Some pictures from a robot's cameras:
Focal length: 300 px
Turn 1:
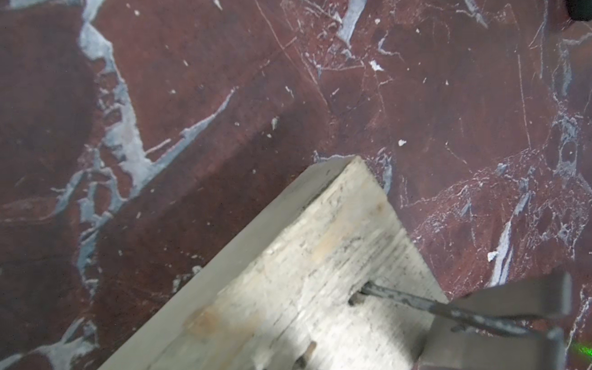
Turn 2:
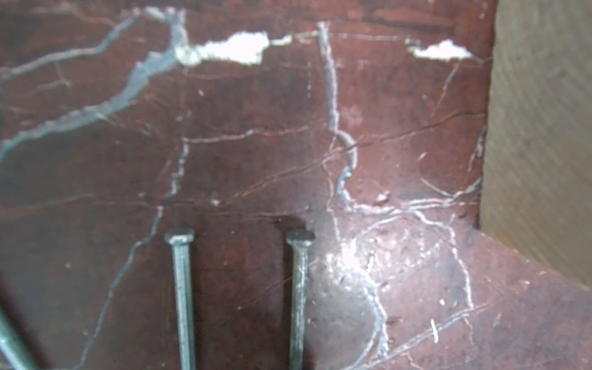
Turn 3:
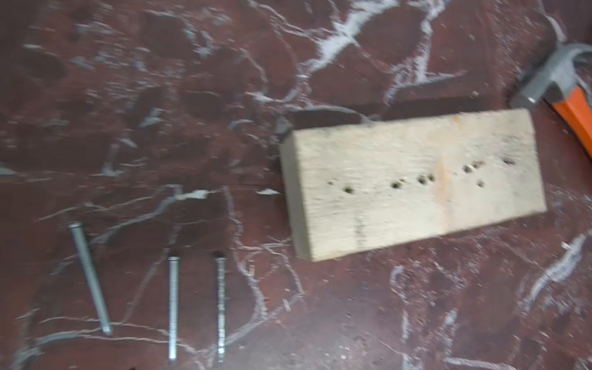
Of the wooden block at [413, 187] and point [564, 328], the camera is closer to the wooden block at [413, 187].
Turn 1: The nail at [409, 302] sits 0.11 meters from the camera.
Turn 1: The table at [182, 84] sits 0.13 meters from the camera.
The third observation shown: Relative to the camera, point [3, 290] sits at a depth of 0.17 meters.
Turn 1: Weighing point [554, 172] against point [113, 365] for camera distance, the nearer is point [113, 365].
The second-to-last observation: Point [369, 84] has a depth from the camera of 0.08 meters.
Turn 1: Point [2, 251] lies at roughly 0.10 meters from the camera.
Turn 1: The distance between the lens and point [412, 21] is 0.18 meters.
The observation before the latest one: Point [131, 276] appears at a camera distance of 0.08 meters.
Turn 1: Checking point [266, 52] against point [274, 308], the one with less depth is point [274, 308].
